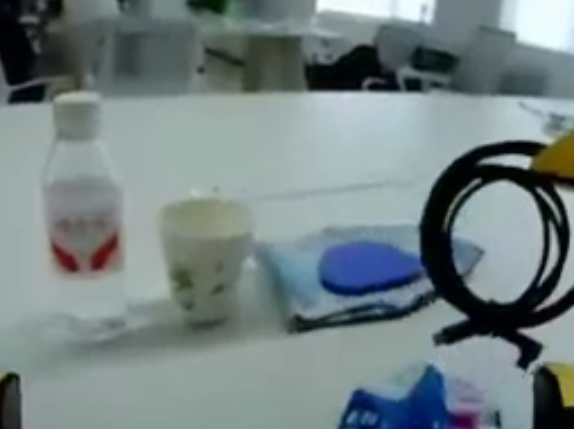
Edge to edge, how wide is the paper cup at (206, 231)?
5.7 cm.

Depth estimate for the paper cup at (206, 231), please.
35.4 cm.

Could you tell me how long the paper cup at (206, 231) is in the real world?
9.9 cm.

